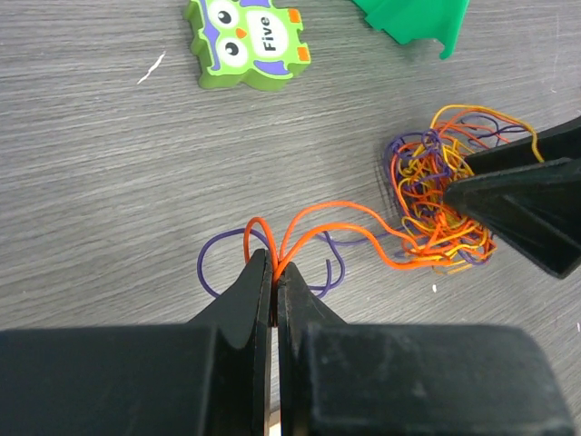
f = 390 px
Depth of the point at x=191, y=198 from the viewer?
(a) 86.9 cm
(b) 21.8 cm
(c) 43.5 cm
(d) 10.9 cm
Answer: (b)
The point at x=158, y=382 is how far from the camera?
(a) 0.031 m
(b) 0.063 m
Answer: (a)
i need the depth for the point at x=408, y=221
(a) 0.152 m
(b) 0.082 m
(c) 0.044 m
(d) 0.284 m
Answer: (d)
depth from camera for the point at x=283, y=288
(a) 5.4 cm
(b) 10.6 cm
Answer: (b)
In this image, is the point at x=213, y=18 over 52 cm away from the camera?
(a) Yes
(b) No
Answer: (b)
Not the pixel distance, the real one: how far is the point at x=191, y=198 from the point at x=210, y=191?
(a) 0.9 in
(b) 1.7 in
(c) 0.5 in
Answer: (c)
